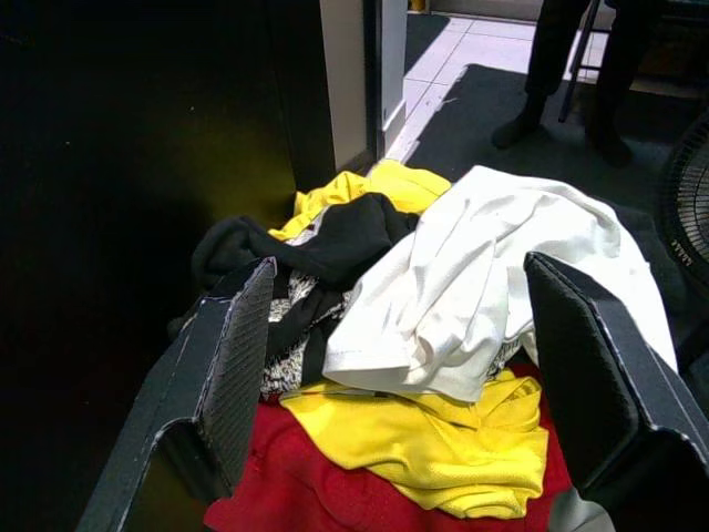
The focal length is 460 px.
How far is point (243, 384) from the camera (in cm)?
8.7
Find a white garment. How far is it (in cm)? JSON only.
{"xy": [439, 313], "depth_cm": 26.7}
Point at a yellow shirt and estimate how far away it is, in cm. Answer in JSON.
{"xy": [469, 460], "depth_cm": 29.0}
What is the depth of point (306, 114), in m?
0.473
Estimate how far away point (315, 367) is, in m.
0.294
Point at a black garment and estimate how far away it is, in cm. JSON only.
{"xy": [552, 22], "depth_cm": 119.7}
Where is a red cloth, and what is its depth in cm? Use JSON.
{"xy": [291, 490], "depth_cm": 30.1}
